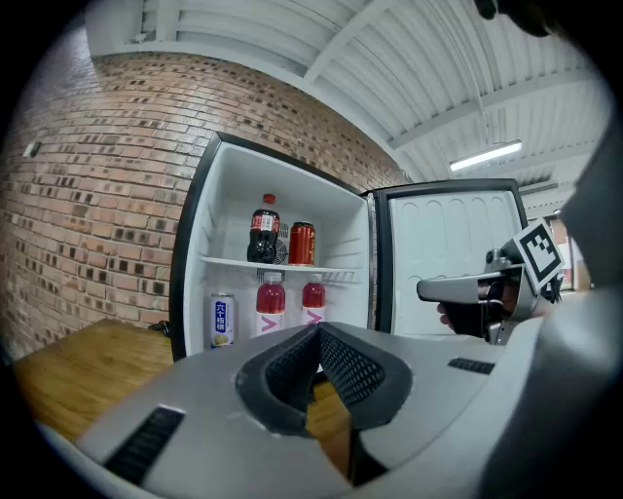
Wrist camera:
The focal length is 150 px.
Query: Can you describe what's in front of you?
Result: An open small fridge holding bottles and cans stands by a brick wall, with my gripper in the foreground and another gripper near the fridge door.
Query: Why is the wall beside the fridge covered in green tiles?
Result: It isn't; it's a brick wall.
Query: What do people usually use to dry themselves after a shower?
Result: A towel.
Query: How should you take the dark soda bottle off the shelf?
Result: Grip it gently but firmly around the middle, keep it upright and avoid shaking it.
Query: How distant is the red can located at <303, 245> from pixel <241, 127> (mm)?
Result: 782
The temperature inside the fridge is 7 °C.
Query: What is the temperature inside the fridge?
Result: The temperature inside the fridge is 7 °C.
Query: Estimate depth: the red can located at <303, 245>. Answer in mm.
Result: 355
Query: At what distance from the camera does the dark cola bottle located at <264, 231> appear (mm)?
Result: 288
